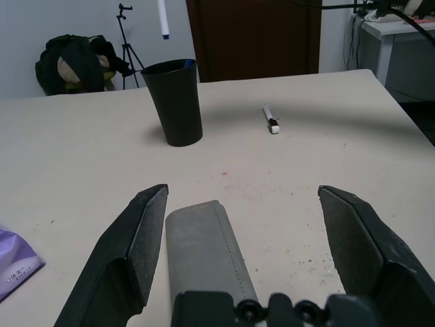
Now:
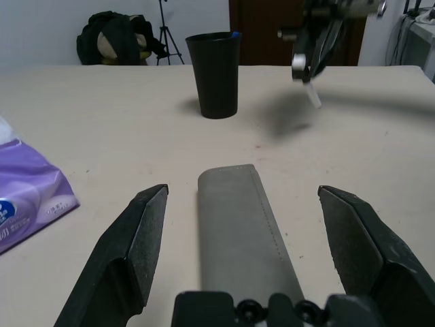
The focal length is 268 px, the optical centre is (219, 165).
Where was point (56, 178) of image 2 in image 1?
[14, 243]
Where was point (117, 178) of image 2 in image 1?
[84, 226]
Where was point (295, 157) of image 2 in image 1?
[261, 181]
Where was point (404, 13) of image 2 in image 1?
[354, 13]
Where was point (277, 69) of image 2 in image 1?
[239, 84]
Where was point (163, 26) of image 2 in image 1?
[125, 43]
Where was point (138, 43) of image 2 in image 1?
[100, 64]
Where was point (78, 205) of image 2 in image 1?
[43, 264]
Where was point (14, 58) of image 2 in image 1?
out of view
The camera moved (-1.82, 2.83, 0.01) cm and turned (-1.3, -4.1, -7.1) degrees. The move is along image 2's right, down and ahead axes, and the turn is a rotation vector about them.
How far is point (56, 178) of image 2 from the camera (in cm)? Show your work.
In image 1: (14, 243)
Lens distortion: too large to triangulate
Depth ≈ 23.4 cm
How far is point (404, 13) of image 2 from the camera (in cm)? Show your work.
In image 1: (354, 13)
Lens distortion: small
Corrected for the turn = (354, 13) rotated by (1.3, 4.1, 7.1) degrees = (400, 18)
Disparity in y = 18 - 13 = 5 px, too small to triangulate
Depth ≈ 159.9 cm
